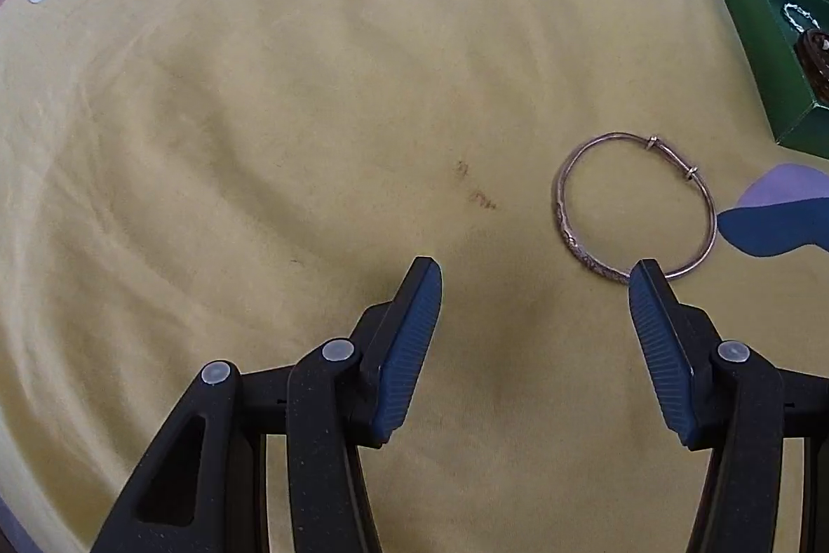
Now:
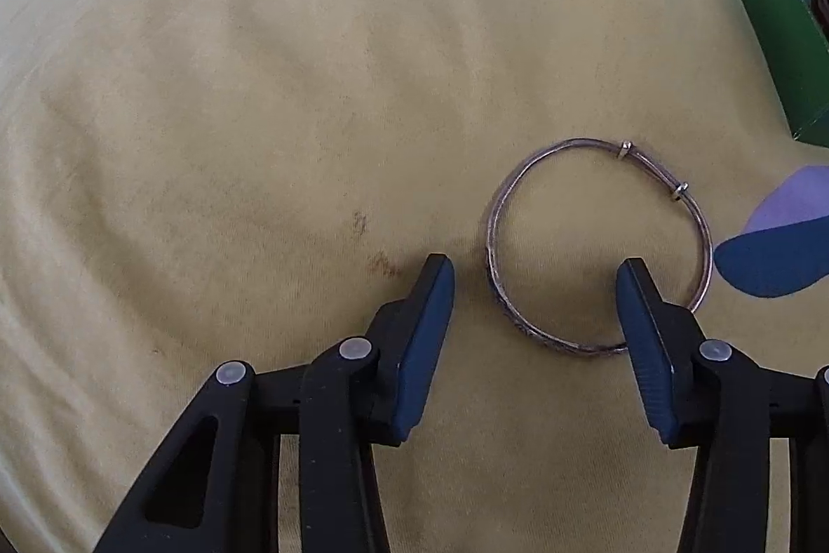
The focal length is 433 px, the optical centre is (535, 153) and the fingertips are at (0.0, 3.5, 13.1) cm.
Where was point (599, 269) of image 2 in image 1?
[637, 223]
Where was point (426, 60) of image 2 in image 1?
[508, 66]
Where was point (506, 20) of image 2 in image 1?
[563, 43]
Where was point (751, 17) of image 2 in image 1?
[746, 48]
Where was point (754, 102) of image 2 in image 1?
[746, 112]
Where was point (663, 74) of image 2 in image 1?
[678, 90]
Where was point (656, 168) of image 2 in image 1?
[674, 155]
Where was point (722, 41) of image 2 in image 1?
[722, 66]
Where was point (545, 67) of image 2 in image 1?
[593, 79]
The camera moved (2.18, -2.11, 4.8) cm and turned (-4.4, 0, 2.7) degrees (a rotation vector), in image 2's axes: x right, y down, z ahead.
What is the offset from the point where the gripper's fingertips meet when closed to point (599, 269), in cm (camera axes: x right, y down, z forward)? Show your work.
In image 1: (637, 223)
Lens distortion: small
Without the rotation = (637, 223) rotated by (4.4, 0, -2.7) degrees = (638, 184)
Shift in y = 184 − 269 = -85 px
Pixels from centre = 184 − 153 = 31 px
Depth = (focal length × move down − pixels from centre × move ahead) / shift = (433 × (-2.11) − 31 × 4.8) / (-85) = (-913.63 − 148.8) / (-85) = -1062.43 / (-85) = 12.5 cm
Right of the camera ≈ 1.9 cm
Down from the camera ≈ 3.5 cm
Offset = (right, down, depth) − fingertips = (1.9, 3.5, 12.5) − (0.0, 3.5, 13.1) = (1.9, 0.0, -0.6) cm
Would closing now pinch that exact spot? yes
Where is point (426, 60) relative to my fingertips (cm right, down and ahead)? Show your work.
In image 1: (508, 66)
Lens distortion: small
Without the rotation = (508, 66) rotated by (4.4, 0, -2.7) degrees = (503, 32)
Shift in x = 503 − 426 = 77 px
Pixels from centre = 503 − 535 = -32 px
Depth = (focal length × move right − pixels from centre × move ahead) / shift = (433 × 2.18 − (-32) × 4.8) / 77 = (943.94 − (-153.6)) / 77 = 1097.54 / 77 = 14.3 cm
Right of the camera ≈ -3.7 cm
Down from the camera ≈ -3.2 cm
Offset = (right, down, depth) − fingertips = (-3.7, -3.2, 14.3) − (0.0, 3.5, 13.1) = (-3.7, -6.7, 1.2) cm
Would closing now pinch that exact spot? no
